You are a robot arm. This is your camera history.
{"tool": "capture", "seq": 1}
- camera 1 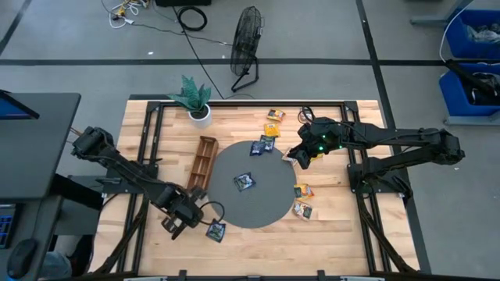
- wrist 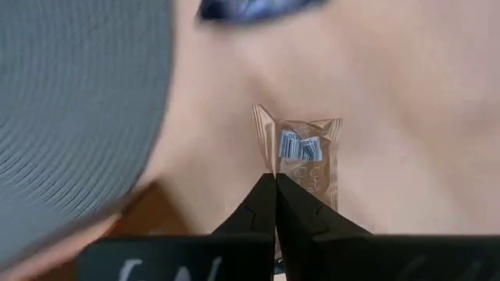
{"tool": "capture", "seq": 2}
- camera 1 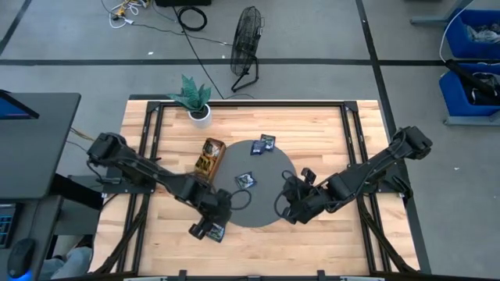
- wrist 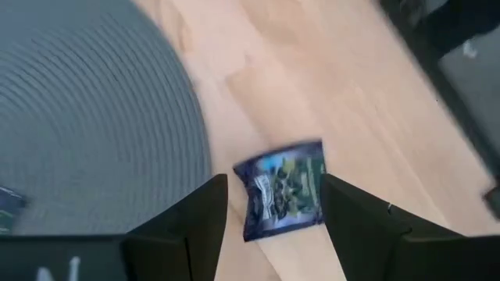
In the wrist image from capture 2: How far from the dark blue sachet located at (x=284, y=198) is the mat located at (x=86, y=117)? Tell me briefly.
It's about 15.7cm.
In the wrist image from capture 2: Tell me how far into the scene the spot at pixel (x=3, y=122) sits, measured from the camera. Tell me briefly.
Roughly 17.6cm.
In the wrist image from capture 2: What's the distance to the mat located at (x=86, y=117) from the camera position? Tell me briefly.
It's about 18.3cm away.
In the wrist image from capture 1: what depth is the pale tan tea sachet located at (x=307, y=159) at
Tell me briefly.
I'd say 11.7cm.
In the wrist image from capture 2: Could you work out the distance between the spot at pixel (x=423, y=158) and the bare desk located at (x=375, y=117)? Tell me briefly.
Around 5.5cm.
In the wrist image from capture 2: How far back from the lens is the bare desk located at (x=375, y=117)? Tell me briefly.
Approximately 21.2cm.
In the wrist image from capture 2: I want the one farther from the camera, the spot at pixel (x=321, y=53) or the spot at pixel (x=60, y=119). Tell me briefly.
The spot at pixel (x=321, y=53) sits farther back.
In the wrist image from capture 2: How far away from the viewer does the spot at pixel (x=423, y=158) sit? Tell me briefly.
The depth is 21.4cm.
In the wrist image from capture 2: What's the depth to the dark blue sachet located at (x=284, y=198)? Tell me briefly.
The depth is 18.7cm.
